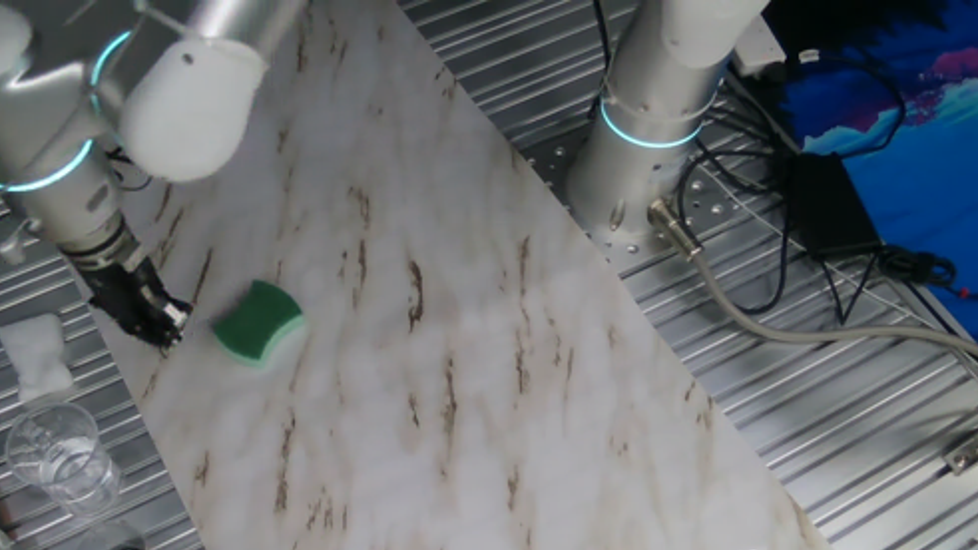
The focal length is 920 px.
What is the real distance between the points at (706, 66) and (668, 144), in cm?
11.9
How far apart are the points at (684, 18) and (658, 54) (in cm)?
6.6
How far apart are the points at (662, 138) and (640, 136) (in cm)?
2.5
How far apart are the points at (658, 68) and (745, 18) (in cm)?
9.8
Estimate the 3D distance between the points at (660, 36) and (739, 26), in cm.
7.9
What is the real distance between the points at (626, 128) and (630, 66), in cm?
8.3
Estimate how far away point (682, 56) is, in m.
0.96
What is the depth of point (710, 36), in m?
0.93
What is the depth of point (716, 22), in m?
0.91
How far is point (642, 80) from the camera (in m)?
1.01
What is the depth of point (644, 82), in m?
1.01
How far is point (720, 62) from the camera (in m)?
0.98
